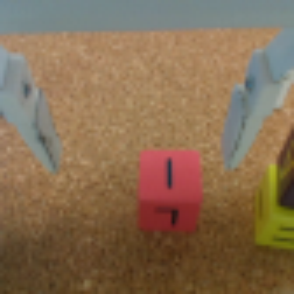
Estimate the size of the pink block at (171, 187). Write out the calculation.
Physical size ≈ 4.4 cm
Opposite edges: (171, 152), (171, 229)
Size in pixels = 229 - 152 = 77 px
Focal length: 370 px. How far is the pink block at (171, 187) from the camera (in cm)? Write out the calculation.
Distance from the camera = focal length × physical size / size in pixels = 370 × 4.4 / 77 = 21.1 cm
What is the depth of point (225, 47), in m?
0.332
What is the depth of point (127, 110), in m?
0.282
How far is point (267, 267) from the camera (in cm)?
20.9
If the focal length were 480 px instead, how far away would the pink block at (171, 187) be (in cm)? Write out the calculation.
Distance from the camera = focal length × physical size / size in pixels = 480 × 4.4 / 77 = 27.4 cm
